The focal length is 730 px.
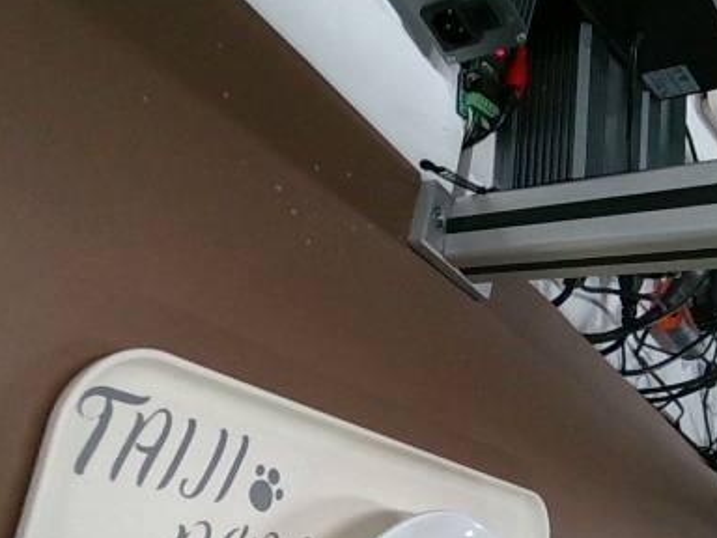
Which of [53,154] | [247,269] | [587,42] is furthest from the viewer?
[587,42]

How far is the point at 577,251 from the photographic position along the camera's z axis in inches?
14.76

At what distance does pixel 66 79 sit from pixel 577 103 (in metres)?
0.332

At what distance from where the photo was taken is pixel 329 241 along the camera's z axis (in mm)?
353

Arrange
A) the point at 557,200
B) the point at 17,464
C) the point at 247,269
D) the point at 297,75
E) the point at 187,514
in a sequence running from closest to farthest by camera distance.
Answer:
the point at 17,464 < the point at 187,514 < the point at 247,269 < the point at 297,75 < the point at 557,200

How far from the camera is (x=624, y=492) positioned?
65.2 cm

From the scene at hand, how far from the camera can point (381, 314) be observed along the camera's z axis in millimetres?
382

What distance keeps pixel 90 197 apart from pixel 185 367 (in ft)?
0.230

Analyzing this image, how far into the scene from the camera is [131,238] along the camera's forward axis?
0.264m

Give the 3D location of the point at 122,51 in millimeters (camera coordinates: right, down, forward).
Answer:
(-86, -79, 269)

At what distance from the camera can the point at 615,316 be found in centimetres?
65.9

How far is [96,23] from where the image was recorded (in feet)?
0.857

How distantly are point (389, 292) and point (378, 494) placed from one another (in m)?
0.106

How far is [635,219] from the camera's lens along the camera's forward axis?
0.354m

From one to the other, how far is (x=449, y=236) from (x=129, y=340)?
21.2cm

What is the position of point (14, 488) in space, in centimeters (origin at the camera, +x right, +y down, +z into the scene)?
(-11.0, 7.0, 21.9)

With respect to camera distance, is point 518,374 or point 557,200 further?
point 518,374

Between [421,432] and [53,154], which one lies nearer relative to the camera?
[53,154]

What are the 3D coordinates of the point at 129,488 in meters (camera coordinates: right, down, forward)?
(-0.082, 0.079, 0.250)

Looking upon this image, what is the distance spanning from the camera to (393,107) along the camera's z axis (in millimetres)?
407

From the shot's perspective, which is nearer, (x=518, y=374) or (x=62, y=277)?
(x=62, y=277)

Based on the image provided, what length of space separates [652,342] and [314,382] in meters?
0.504

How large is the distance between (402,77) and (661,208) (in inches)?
6.17
